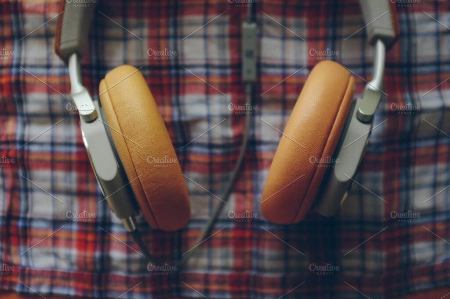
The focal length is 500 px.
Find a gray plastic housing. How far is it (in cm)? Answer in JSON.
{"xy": [107, 167], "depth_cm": 23.1}
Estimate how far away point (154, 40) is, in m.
0.30
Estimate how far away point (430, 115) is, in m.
0.30
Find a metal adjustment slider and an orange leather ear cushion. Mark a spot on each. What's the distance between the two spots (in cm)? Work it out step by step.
Metal adjustment slider: at (373, 86), depth ~ 23.6 cm
Orange leather ear cushion: at (145, 149), depth ~ 22.8 cm
Offset across the image ~ 11.1 cm
Depth offset = 23.6 - 22.8 = 0.8 cm
Straight-line distance = sqrt(offset across the image**2 + depth offset**2) = sqrt(11.1**2 + 0.8**2) = 11.1 cm
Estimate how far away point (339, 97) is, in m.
0.24
